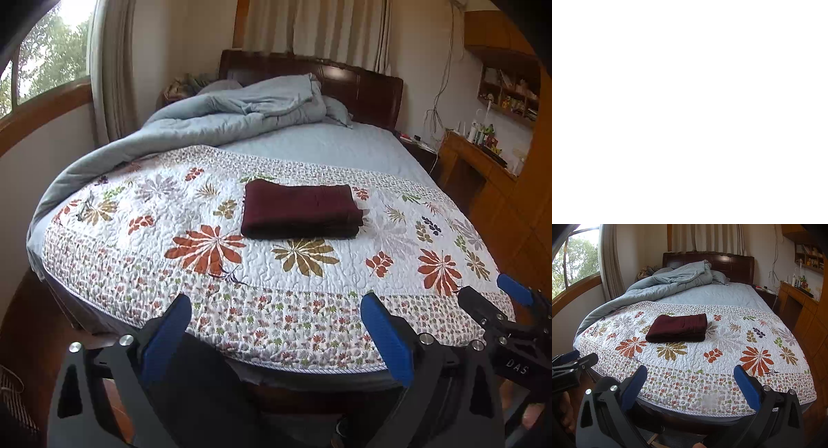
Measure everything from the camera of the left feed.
Give me a length estimate for the dark maroon pants @ [300, 213]. [centimeters] Just the number. 30.4
